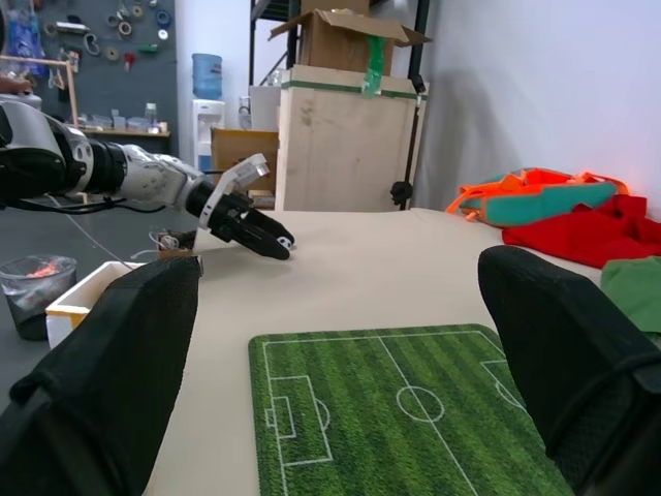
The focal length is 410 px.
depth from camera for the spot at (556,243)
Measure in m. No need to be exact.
About 0.66 m.
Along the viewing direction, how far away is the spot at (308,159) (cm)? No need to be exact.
About 125 cm.
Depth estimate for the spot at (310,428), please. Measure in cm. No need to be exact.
About 26 cm.
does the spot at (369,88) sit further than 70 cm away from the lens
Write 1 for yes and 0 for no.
1
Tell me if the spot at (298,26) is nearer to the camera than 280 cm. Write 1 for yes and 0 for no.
1
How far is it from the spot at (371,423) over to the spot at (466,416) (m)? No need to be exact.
About 0.07 m.
